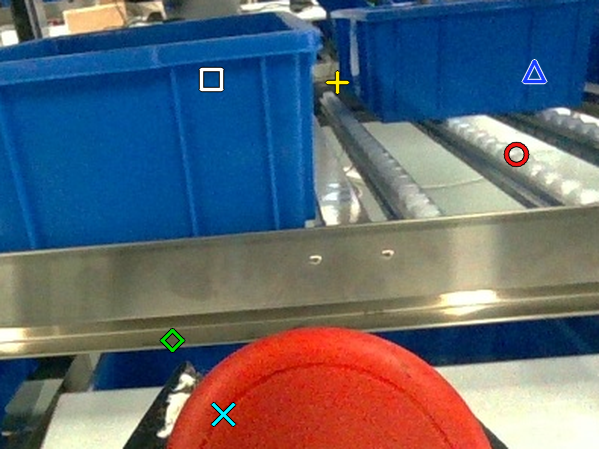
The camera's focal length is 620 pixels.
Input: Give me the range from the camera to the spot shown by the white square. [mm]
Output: 449 millimetres
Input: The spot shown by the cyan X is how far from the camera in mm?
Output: 72 millimetres
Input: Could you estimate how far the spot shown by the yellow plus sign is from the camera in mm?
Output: 1332 millimetres
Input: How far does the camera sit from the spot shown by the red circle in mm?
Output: 767 millimetres
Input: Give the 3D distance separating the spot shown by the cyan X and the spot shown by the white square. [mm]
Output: 402 millimetres
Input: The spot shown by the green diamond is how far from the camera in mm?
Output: 516 millimetres
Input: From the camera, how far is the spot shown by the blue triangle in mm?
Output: 966 millimetres
